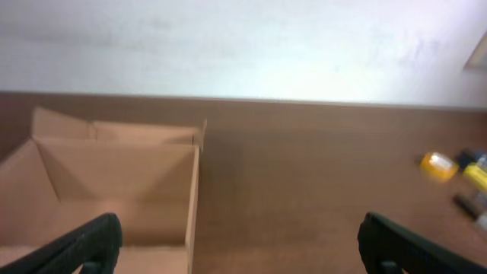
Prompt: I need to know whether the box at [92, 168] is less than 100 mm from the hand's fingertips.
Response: no

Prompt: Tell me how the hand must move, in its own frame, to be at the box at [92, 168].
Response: left by 194 mm, then down by 101 mm, then forward by 193 mm

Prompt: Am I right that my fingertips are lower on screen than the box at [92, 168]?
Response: yes

